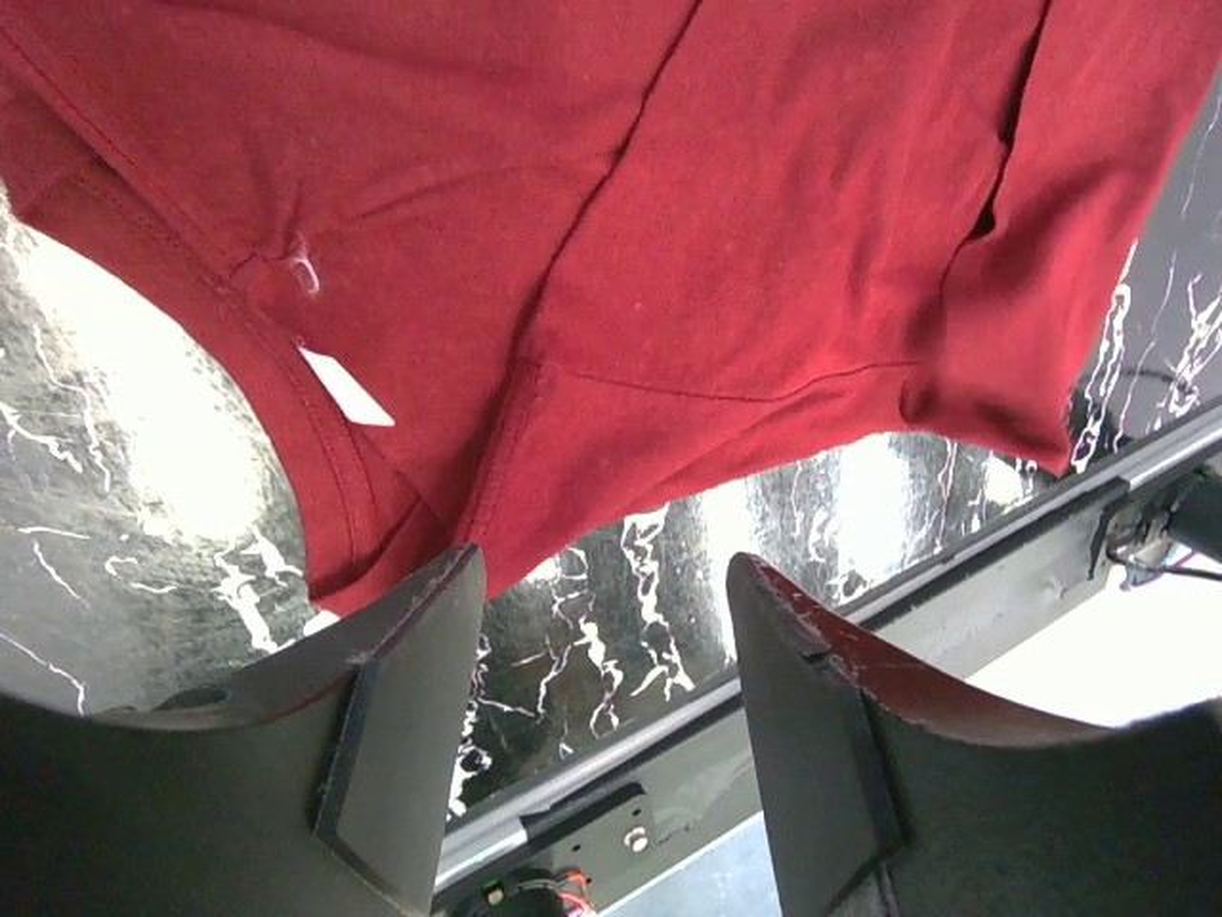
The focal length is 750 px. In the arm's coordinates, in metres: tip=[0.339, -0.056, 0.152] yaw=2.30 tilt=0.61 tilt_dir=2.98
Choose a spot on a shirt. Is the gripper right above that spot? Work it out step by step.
Shirt: at (726, 230)
Where the gripper would land: (422, 359)
Gap right in the picture: about 0.118 m
Gap up in the picture: about 0.034 m
Picture right, in the arm's axes = (cos(yaw), sin(yaw)) = (cos(2.30), sin(2.30)) = (-0.666, 0.746)
Picture up, in the arm's axes = (-sin(yaw), cos(yaw)) = (-0.746, -0.666)
Move = gap right * picture right + gap up * picture up = 0.118 * (-0.666, 0.746) + 0.034 * (-0.746, -0.666) = (-0.104, 0.065) m
Target = tip + move = (0.339, -0.056) + (-0.104, 0.065) = (0.235, 0.009) m
Length of the move = sqrt((-0.104)^2 + 0.065^2) = 0.123 m
Lined up (within 0.02 m)? 0.123 >= 0.02, so no
